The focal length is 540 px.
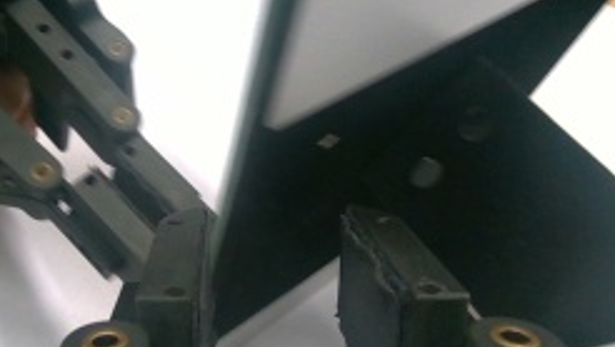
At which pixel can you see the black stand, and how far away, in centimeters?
(563, 238), 17.2 centimeters

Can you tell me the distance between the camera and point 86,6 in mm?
165

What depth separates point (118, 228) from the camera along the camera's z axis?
0.145 metres

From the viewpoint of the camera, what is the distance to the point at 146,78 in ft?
1.048

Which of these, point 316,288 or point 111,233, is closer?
point 111,233

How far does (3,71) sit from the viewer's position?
16.8 cm

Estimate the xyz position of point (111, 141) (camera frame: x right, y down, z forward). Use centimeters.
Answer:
(-5.8, -1.0, 15.4)

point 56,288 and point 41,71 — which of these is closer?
point 41,71

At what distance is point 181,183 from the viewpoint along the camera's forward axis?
0.511 feet

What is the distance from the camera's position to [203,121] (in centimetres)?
29.2

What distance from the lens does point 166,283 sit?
0.071 m

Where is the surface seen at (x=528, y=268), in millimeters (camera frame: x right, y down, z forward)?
(66, 29, 173)

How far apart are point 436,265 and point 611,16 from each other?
1.356ft

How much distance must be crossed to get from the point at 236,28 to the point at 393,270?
32.1 centimetres

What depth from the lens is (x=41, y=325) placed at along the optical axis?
18.7 centimetres

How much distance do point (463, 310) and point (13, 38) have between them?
0.152 m

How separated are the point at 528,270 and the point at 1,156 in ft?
0.518

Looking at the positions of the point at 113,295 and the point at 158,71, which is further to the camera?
the point at 158,71
